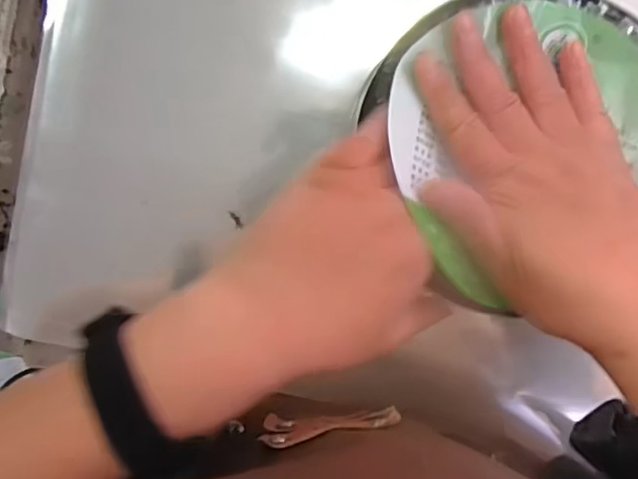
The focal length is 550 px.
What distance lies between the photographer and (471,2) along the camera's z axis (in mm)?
271

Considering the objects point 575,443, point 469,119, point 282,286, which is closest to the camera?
point 282,286

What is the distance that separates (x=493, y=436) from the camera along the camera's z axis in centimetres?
34.1

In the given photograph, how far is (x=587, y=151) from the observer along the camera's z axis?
268 mm

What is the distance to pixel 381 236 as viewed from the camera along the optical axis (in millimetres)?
253

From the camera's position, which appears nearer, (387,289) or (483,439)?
(387,289)

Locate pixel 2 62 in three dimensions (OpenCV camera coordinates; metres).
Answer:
(-0.198, -0.112, 0.328)

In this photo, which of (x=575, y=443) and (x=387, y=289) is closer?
(x=387, y=289)

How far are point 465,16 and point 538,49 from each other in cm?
3.9

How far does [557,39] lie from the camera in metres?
0.278

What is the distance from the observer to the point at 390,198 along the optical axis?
9.93 inches

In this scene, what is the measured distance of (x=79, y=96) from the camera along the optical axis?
331mm

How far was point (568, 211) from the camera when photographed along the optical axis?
0.255 m

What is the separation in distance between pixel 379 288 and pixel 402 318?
29 mm

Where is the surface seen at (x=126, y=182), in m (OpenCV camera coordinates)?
(-0.138, -0.042, 0.385)

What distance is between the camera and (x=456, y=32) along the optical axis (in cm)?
26.3

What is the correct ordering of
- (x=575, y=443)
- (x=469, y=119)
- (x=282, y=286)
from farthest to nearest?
1. (x=575, y=443)
2. (x=469, y=119)
3. (x=282, y=286)

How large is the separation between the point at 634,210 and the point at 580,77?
0.069 metres

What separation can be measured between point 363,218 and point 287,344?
0.211 feet

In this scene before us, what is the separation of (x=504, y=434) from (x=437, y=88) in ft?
0.686

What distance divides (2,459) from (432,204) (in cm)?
20.3

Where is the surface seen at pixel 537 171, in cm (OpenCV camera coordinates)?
(10.1, -3.3, 26.0)
